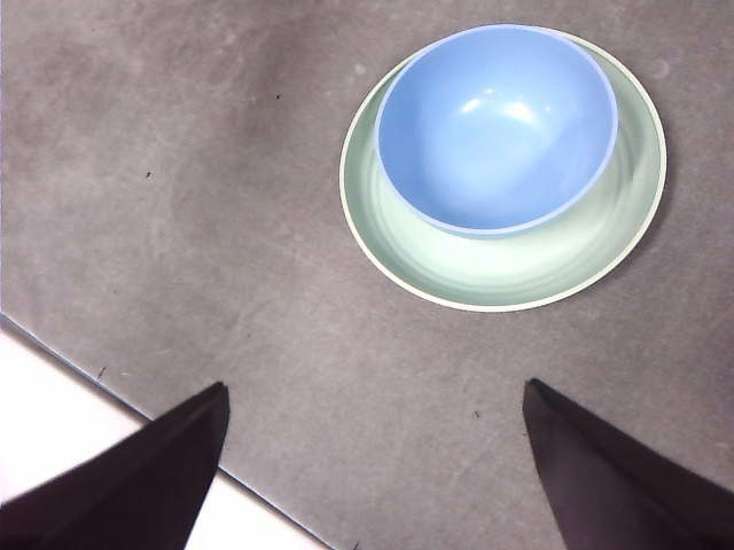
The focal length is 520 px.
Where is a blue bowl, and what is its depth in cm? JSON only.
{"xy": [496, 127], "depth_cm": 36.5}
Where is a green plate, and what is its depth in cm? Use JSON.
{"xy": [505, 267], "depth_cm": 33.0}
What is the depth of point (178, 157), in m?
0.415
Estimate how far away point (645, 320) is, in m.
0.305
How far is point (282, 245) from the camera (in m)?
0.372
